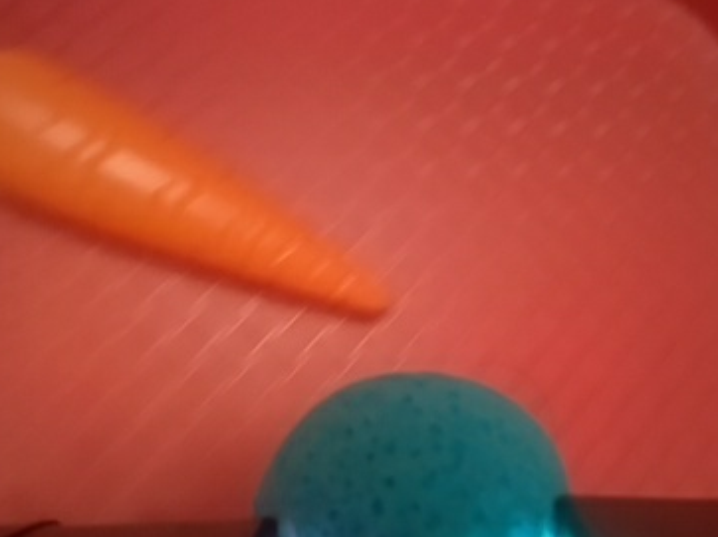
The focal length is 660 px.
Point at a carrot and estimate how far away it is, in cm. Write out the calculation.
Position in the image: (137, 179)
Edge pixels: (66, 223), (134, 110)
Size in the image = √((134 - 66)² + (223 - 110)²) = 132 px
Actual size ≈ 2.9 cm
Distance = focal length × actual size / size in the image = 660 × 2.9 / 132 = 14.5 cm
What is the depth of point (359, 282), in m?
0.153
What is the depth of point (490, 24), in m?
0.174
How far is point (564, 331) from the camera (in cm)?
16.9
